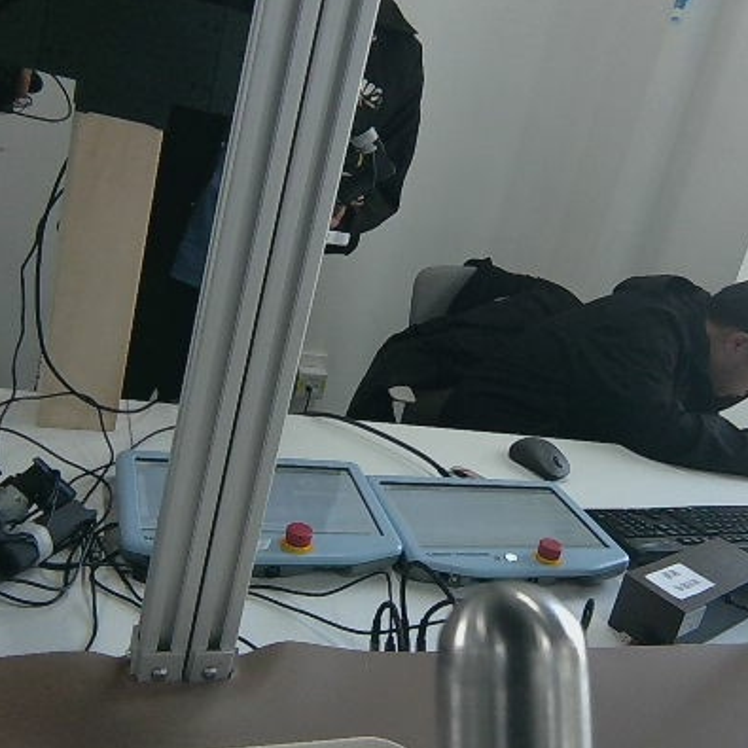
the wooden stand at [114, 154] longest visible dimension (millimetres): 337
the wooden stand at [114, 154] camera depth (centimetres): 103.0
